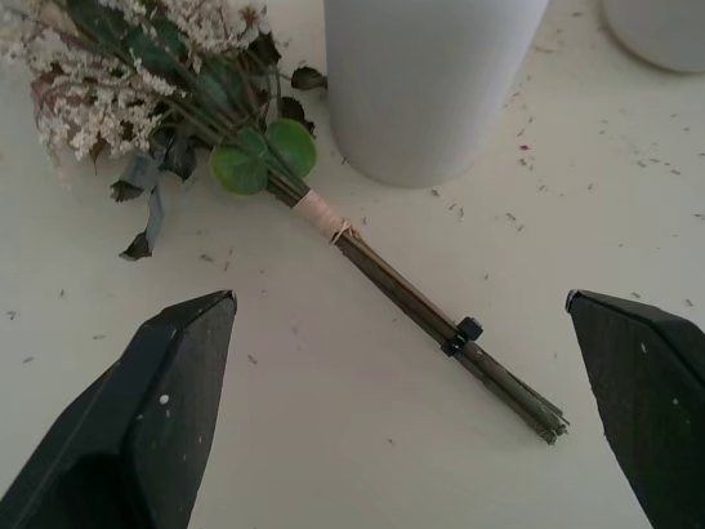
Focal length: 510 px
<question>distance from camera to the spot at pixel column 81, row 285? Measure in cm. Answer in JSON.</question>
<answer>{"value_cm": 22.0}</answer>
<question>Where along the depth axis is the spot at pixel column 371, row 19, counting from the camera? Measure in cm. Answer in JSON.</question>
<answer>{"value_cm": 15.3}</answer>
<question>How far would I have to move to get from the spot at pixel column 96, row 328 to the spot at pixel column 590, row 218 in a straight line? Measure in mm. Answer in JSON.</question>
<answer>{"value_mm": 224}</answer>
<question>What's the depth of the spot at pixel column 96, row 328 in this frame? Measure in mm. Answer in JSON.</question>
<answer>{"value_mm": 213}</answer>
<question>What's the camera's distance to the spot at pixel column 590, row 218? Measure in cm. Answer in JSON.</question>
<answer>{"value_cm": 23.1}</answer>
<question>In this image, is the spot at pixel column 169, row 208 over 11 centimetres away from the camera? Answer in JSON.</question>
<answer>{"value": true}</answer>
